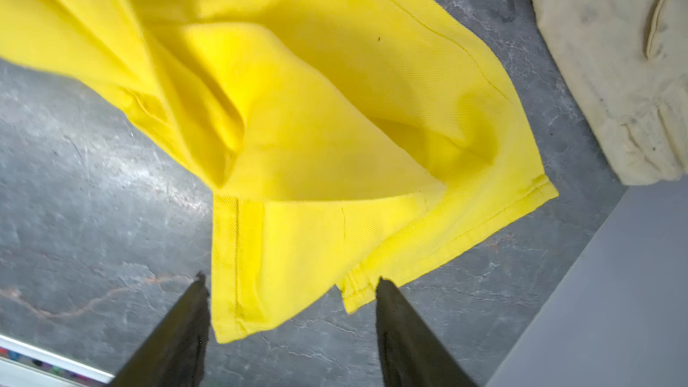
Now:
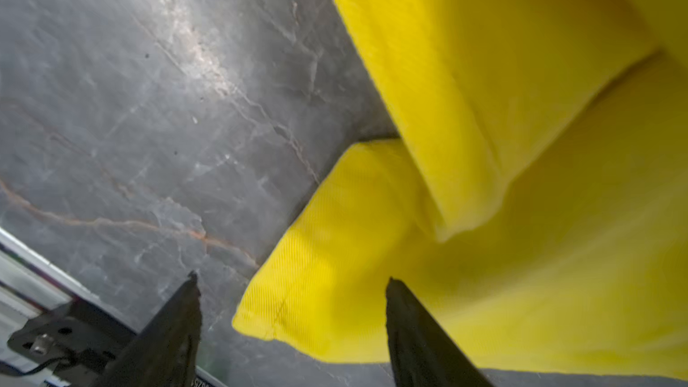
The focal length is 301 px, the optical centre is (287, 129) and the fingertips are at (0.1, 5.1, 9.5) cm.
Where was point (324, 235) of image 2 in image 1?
[234, 240]
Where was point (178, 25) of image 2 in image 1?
[89, 168]
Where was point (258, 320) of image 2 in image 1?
[226, 323]
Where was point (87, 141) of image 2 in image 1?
[69, 250]
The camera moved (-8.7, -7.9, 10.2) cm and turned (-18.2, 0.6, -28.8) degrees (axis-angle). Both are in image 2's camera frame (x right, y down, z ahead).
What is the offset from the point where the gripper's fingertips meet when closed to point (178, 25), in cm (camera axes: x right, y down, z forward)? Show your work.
Match in image 1: (89, 168)
Lens distortion: small
Without the rotation = (89, 168) rotated by (18.2, -0.6, 28.8) degrees = (103, -34)
Parallax in x = 103 - 178 = -75 px
Pixels from centre = 103 - 287 = -184 px
Depth = (focal length × move right - pixels from centre × move ahead) / parallax = (301 × (-8.7) - (-184) × 10.2) / (-75) = (-2618.7 - (-1876.8)) / (-75) = -741.9 / (-75) = 9.9 cm
Right of the camera ≈ -3.6 cm
Down from the camera ≈ -3.2 cm
From the fingertips = (right, down, depth) - fingertips = (-3.6, -3.2, 9.9) - (0.1, 5.1, 9.5) = (-3.7, -8.3, 0.4) cm
If I closed now, would that point be between the fingertips? no
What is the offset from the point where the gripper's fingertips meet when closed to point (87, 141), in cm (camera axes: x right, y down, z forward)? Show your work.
Match in image 1: (69, 250)
Lens distortion: small, but non-square pixels can throw off triangulation
Estimated depth ≈ 12.0 cm
Right of the camera = (x - centre x) × depth / focal length = (87 - 287) × 12.0 / 301 = -8.0 cm
Down from the camera = (y - centre y) × depth / focal length = (141 - 129) × 12.0 / 301 = 0.5 cm
From the fingertips = (right, down, depth) - fingertips = (-8.0, 0.5, 12.0) - (0.1, 5.1, 9.5) = (-8.1, -4.6, 2.5) cm
If I closed now, would that point be between the fingertips? no
